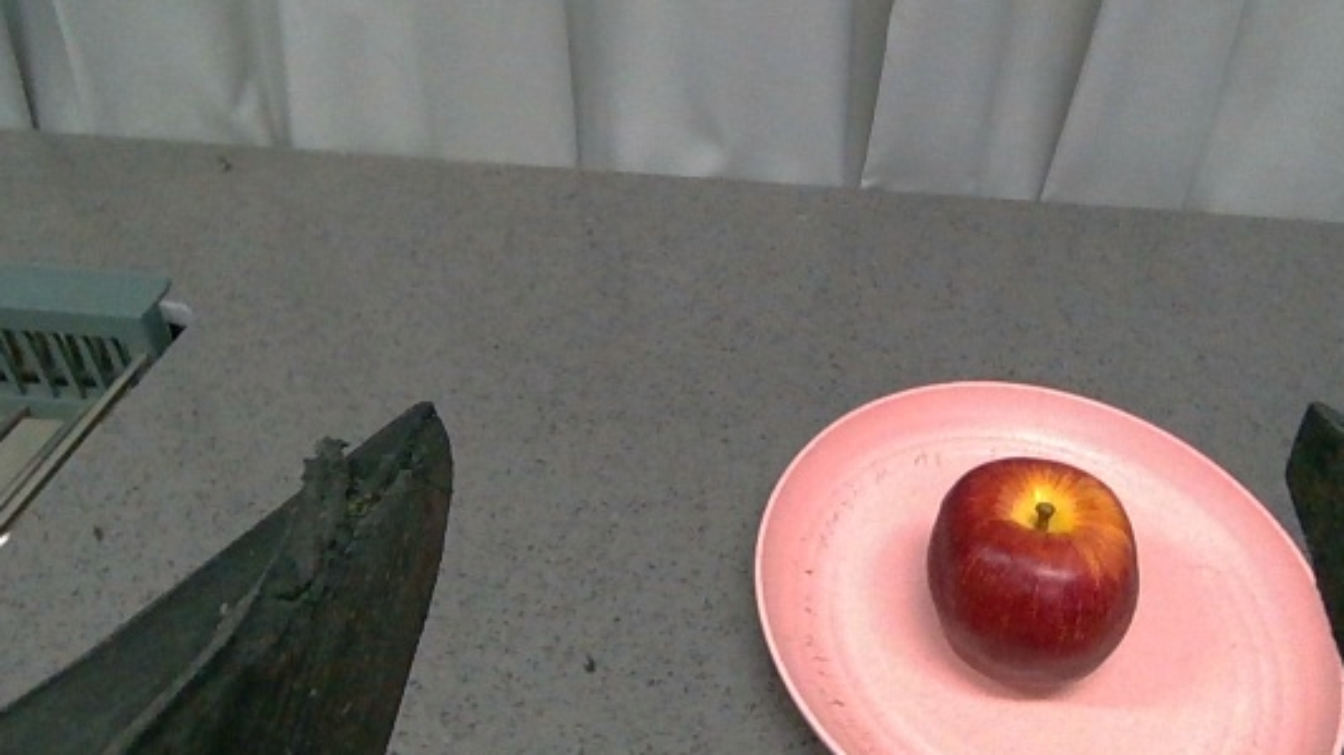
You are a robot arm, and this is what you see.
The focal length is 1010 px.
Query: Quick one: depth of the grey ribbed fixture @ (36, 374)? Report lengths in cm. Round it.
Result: 58 centimeters
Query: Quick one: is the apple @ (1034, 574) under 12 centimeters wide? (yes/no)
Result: yes
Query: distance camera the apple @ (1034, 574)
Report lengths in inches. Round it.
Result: 14 inches
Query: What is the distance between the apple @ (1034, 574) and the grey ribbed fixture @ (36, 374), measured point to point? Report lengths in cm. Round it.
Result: 57 centimeters
